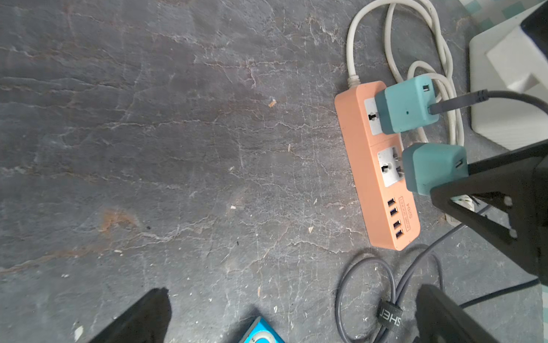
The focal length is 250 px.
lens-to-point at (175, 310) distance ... 17.1 cm.
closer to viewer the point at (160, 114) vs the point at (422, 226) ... The point at (160, 114).
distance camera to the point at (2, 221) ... 13.7 cm.
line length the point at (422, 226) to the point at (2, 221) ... 37.6 cm.
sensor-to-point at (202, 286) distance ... 18.0 cm.
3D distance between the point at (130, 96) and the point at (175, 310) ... 13.4 cm.
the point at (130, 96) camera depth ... 16.7 cm.
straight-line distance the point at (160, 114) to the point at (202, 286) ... 11.5 cm.
